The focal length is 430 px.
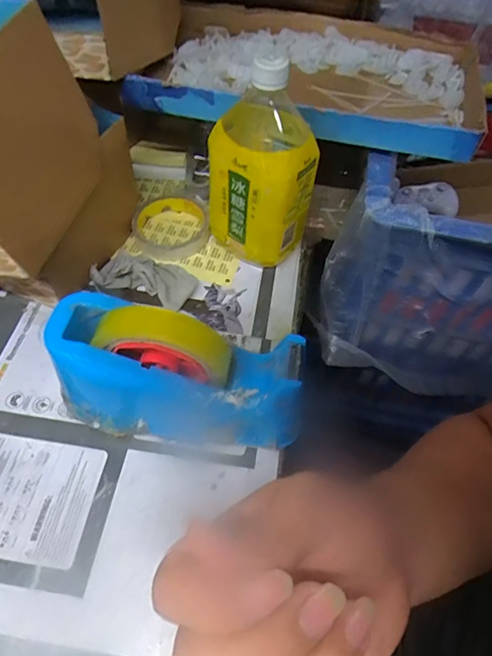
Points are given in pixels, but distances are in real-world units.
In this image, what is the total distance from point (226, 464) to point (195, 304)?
17.3 centimetres

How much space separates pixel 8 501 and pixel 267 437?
0.686 feet

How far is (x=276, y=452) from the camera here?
0.36m

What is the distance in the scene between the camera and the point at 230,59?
498mm

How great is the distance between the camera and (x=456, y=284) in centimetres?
45.8

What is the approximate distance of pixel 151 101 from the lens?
44.8 centimetres

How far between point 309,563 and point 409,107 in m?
0.49

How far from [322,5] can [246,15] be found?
0.10 metres

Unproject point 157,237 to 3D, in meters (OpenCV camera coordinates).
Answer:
(-0.105, -0.107, 0.509)

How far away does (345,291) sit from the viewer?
0.50 m

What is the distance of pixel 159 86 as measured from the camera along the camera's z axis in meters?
0.43

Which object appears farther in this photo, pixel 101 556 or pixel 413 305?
pixel 413 305

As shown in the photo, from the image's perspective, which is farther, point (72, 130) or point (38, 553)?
point (72, 130)

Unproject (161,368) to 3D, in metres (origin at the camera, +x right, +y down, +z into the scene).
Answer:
(-0.062, 0.029, 0.314)

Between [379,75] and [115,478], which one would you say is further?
[379,75]

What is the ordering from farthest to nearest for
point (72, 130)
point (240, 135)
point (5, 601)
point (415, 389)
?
point (415, 389) → point (240, 135) → point (72, 130) → point (5, 601)

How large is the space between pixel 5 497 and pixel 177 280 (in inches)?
9.90

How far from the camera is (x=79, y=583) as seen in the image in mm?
311

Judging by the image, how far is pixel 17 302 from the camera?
0.45 m

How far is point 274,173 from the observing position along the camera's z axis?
0.38 metres

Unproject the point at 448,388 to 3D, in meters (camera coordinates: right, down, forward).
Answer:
(0.295, 0.088, 0.627)

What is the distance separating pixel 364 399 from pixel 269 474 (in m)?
0.42

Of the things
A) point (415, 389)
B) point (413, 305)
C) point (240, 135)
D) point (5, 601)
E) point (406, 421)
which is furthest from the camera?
point (406, 421)
